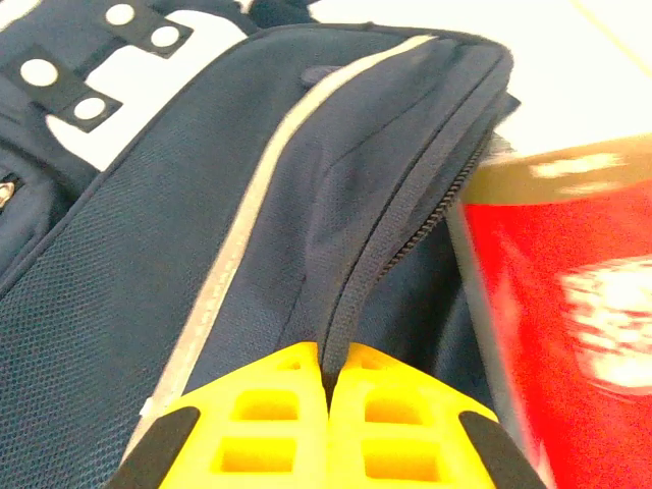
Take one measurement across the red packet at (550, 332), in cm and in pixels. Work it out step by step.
Real size ≈ 10.1 cm
Edges: (550, 153), (550, 468)
Size in the image = 468 − 153 = 315 px
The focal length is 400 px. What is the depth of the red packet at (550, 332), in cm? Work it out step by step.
Depth = focal length × real size ÷ size in the image = 400 × 10.1 ÷ 315 = 12.8 cm
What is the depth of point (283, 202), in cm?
13.5
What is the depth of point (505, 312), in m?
0.129
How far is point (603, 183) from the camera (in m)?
0.133
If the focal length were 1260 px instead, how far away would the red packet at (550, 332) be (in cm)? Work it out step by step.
Depth = focal length × real size ÷ size in the image = 1260 × 10.1 ÷ 315 = 40.4 cm
